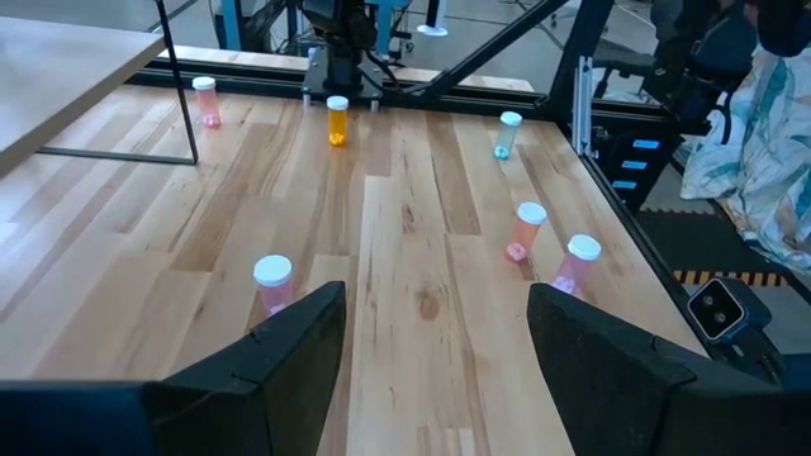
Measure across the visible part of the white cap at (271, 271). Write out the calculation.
Physical size ≈ 2.8 cm
Edges: (254, 271), (292, 271)
Apparent size = 292 - 254 = 38 px
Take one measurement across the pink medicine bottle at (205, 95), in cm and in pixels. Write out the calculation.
Physical size ≈ 6.6 cm
Edges: (202, 76), (210, 126)
Apparent size = √((210 - 202)² + (126 - 76)²) = 51 px
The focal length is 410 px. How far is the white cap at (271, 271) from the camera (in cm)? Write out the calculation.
Distance from the camera = focal length · physical size / apparent size = 410 · 2.8 / 38 = 30.2 cm
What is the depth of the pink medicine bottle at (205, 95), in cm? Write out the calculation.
Distance from the camera = focal length · physical size / apparent size = 410 · 6.6 / 51 = 53.1 cm
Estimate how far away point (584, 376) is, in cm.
8.1
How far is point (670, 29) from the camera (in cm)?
197.9
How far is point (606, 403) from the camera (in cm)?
7.4
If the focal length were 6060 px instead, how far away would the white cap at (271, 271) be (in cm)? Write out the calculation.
Distance from the camera = focal length · physical size / apparent size = 6060 · 2.8 / 38 = 446.5 cm
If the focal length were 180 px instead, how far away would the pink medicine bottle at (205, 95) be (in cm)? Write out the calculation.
Distance from the camera = focal length · physical size / apparent size = 180 · 6.6 / 51 = 23.3 cm
